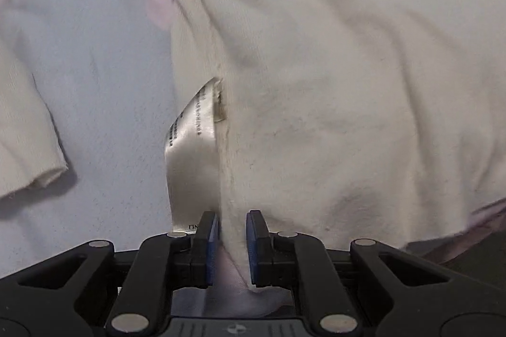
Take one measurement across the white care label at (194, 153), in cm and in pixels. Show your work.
Physical size: about 2.6 cm
Edges: (164, 153), (218, 154)
Size in pixels = sqrt((218 - 164)^2 + (154 - 153)^2) = 54 px
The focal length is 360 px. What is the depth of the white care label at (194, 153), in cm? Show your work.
Distance = focal length * physical size / size in pixels = 360 * 2.6 / 54 = 17.3 cm
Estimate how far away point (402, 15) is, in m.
0.209
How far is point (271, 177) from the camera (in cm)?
17.2
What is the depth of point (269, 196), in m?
0.169
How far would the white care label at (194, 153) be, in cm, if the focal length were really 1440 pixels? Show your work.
Distance = focal length * physical size / size in pixels = 1440 * 2.6 / 54 = 69.3 cm
